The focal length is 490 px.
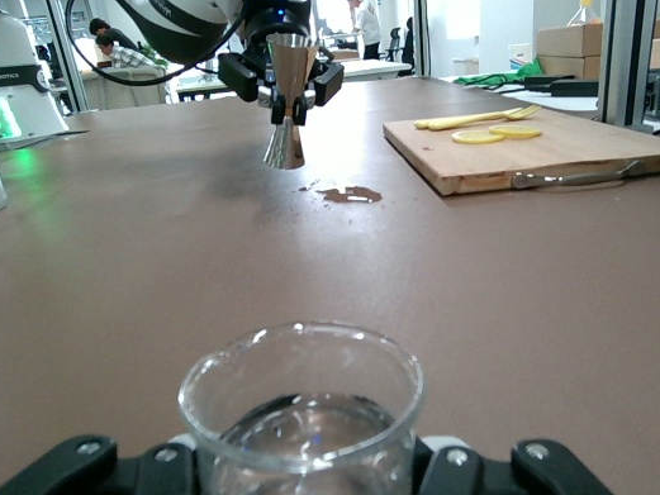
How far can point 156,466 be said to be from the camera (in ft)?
0.364

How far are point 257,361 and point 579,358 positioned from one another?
0.129 m

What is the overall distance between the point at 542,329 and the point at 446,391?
0.062m

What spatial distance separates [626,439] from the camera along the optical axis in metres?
0.154

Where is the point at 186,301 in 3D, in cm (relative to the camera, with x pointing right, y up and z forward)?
(-8.1, -3.1, 28.4)

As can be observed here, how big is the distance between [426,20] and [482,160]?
135.9 centimetres

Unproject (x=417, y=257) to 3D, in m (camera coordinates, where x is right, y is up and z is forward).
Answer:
(0.054, -0.006, 0.303)

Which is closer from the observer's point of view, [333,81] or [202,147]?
[333,81]

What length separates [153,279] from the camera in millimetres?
320

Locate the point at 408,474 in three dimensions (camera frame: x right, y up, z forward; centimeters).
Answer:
(1.8, -5.3, 11.4)

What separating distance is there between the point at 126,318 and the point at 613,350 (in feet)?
0.792

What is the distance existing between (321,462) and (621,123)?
608 millimetres

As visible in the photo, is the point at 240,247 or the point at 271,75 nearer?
the point at 240,247

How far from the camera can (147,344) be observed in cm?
24.6

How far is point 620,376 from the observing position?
18.1 centimetres

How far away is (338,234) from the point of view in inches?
14.01

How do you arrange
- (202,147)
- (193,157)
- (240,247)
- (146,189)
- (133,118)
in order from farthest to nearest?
(133,118)
(202,147)
(193,157)
(146,189)
(240,247)

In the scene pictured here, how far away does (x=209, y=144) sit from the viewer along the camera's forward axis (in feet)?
2.597

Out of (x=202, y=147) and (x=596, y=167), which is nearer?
(x=596, y=167)

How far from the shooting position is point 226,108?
1.326 meters

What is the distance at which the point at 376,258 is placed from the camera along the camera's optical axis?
1.016ft

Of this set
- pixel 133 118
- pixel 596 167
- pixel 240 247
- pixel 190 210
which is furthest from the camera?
pixel 133 118

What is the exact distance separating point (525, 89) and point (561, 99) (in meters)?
0.128
